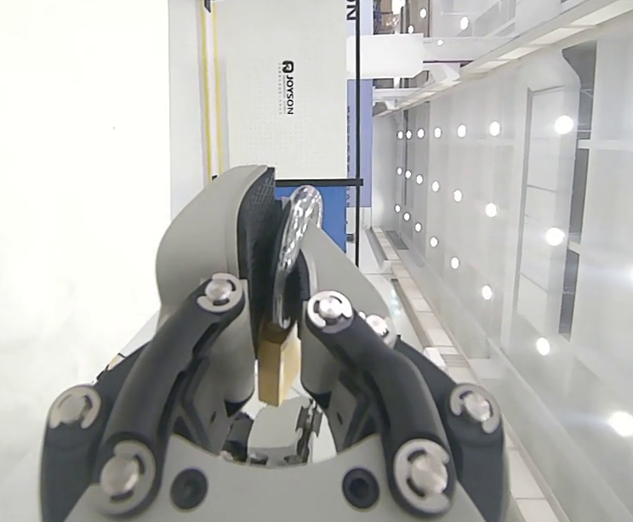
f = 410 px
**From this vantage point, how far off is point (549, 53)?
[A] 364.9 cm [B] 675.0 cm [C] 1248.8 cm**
B

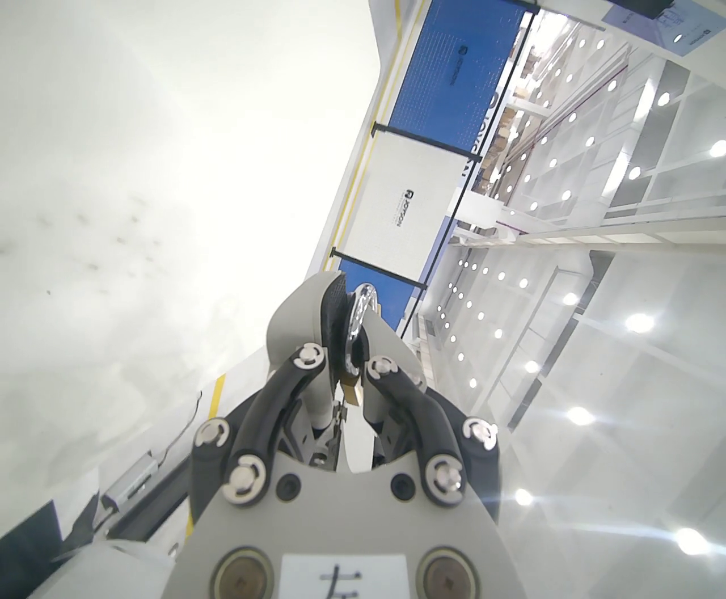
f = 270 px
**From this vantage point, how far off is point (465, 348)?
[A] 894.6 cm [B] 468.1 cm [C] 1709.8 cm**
A

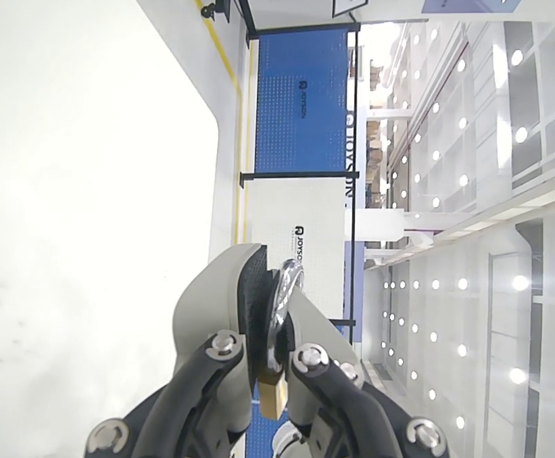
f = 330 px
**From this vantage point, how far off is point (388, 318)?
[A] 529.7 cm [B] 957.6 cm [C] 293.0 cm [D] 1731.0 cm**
B

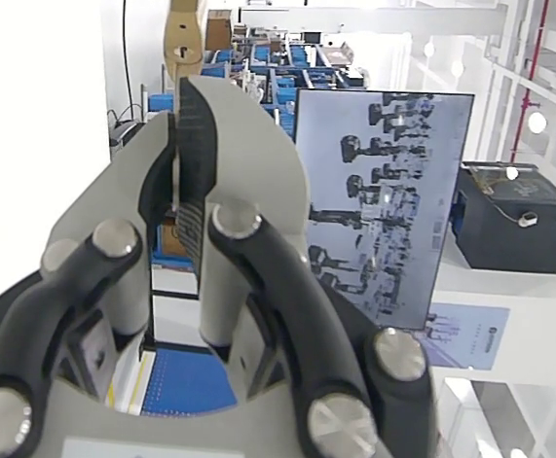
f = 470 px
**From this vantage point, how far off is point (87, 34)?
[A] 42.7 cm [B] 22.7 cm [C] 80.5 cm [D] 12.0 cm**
A

